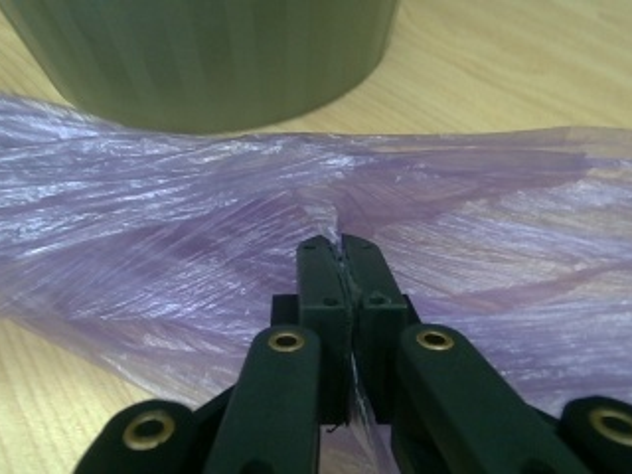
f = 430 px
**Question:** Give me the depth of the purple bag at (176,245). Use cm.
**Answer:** 10.5 cm

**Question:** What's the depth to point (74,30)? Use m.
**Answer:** 0.125 m

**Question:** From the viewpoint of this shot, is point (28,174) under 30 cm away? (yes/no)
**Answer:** Yes

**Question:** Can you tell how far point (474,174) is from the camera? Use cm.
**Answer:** 12.4 cm

